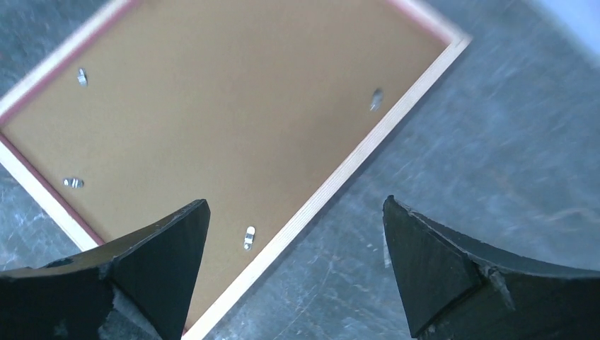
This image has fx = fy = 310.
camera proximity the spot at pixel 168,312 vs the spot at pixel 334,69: The spot at pixel 168,312
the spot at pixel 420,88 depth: 33.6 centimeters
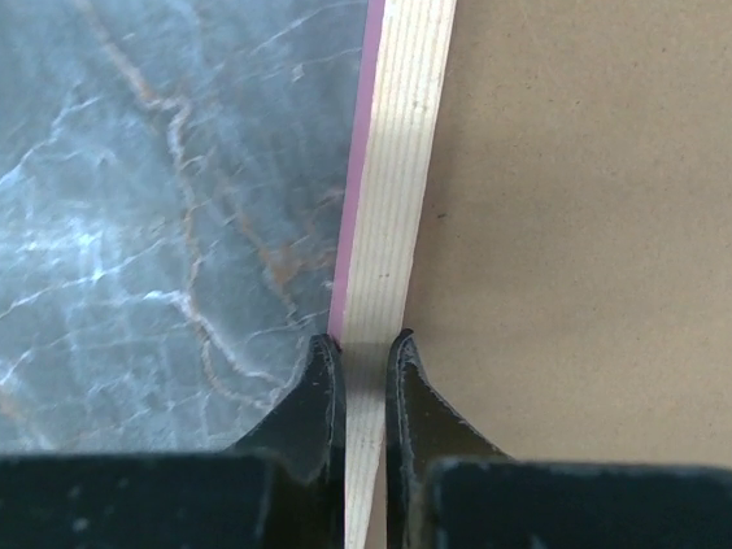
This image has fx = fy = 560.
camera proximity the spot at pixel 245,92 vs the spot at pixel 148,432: The spot at pixel 245,92
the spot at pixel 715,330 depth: 18.1 centimeters
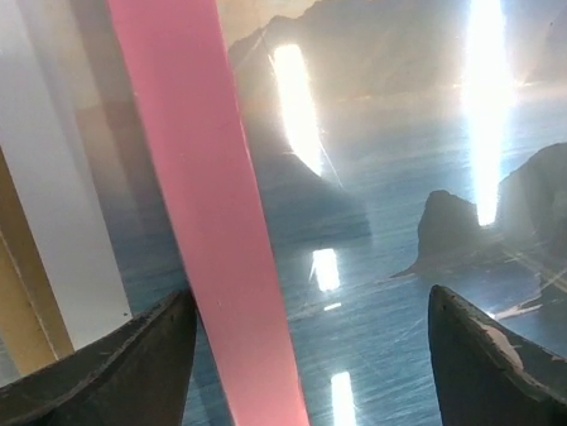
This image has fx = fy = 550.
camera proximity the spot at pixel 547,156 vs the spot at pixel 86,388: The spot at pixel 86,388
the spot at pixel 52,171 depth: 13.2 centimeters
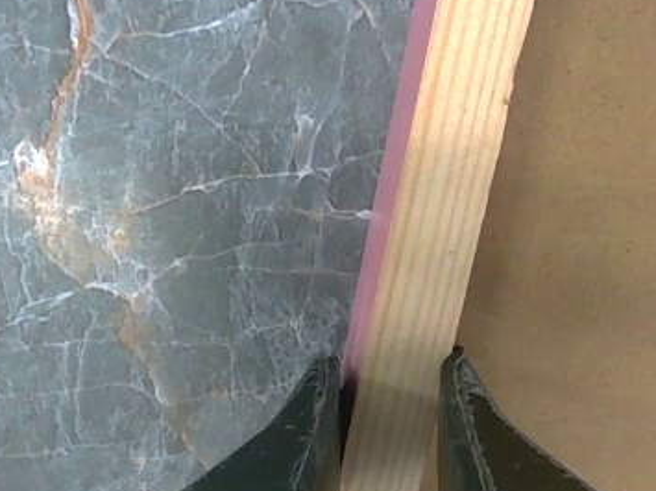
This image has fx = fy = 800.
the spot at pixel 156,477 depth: 16.1 centimeters
